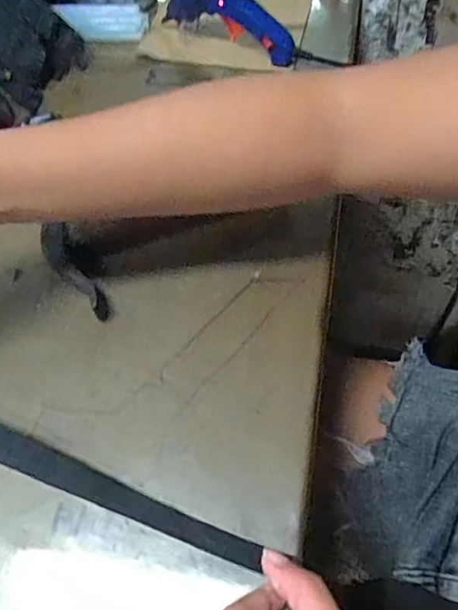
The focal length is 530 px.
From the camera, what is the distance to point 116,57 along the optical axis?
20.76 inches

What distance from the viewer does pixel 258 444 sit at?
1.043 feet

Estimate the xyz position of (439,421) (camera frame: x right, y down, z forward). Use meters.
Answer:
(0.181, 0.100, 0.452)

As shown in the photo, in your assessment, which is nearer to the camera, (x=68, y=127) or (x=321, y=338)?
(x=68, y=127)

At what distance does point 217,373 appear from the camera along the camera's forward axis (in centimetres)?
34.4

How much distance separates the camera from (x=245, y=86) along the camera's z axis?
27.2 centimetres

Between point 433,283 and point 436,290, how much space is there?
0.067 feet

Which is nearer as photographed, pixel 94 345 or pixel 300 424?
pixel 300 424

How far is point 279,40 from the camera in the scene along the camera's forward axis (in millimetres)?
475

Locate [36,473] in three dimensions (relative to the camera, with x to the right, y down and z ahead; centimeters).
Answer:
(-9.7, 8.5, 28.2)

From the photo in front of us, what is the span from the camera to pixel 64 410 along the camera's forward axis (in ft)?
1.117

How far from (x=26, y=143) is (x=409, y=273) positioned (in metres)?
0.692

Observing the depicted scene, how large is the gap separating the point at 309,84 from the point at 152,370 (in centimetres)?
20.0

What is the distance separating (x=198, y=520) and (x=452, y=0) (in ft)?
1.573

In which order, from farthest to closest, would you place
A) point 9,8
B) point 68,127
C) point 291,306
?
point 9,8
point 291,306
point 68,127

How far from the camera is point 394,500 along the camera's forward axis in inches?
17.46

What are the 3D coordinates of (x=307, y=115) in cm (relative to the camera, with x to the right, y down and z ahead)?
(4.0, -9.7, 26.1)

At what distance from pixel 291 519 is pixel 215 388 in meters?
0.088

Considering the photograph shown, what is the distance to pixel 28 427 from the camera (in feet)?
1.104

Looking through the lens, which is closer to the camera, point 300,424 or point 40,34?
point 300,424

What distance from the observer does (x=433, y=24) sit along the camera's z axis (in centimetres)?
47.7

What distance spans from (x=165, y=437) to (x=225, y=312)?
9.2cm

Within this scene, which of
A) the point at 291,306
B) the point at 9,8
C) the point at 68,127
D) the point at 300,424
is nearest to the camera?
the point at 68,127
